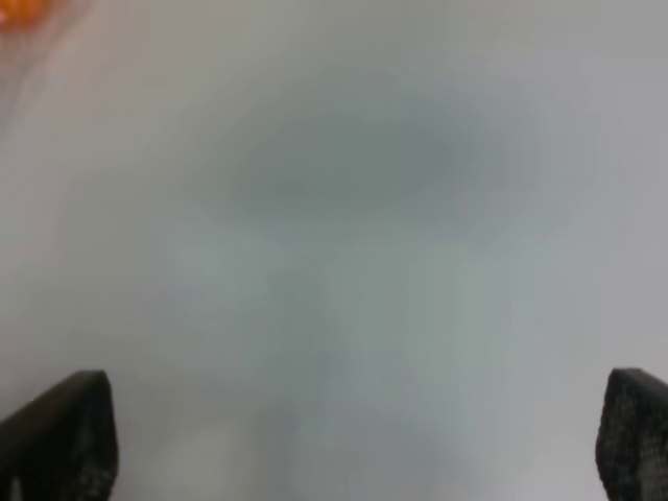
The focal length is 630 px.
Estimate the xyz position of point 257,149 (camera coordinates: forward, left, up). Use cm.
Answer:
(40.0, 5.0, 6.4)

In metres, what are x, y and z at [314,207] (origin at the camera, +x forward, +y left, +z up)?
(0.388, 0.013, 0.027)

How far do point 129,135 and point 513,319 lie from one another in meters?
0.262

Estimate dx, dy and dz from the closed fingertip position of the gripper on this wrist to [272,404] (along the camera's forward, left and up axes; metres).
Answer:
(0.227, 0.037, -0.054)

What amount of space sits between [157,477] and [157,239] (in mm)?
134

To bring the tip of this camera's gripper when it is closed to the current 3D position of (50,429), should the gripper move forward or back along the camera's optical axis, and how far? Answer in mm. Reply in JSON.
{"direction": "back", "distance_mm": 26}

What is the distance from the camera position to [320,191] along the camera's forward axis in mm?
391

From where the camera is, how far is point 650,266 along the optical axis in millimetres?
375

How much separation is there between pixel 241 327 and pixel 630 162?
0.258 m

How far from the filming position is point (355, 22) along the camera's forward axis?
431mm

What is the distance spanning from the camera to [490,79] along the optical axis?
1.373ft

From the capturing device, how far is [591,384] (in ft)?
1.149

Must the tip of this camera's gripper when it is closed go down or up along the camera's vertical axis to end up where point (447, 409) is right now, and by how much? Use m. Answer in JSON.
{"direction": "down", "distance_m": 0.056}

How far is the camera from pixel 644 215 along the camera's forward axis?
0.385 m

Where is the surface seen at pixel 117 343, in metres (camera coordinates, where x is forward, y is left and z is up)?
(0.359, 0.123, -0.052)

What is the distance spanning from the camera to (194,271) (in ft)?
1.223

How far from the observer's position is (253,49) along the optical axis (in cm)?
42.4

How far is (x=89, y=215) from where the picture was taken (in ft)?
1.278

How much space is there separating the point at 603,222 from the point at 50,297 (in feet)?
1.072

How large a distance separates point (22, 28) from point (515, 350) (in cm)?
37.9

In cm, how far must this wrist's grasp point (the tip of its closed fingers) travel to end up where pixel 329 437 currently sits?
23.3

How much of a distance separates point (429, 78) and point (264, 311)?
0.616 ft
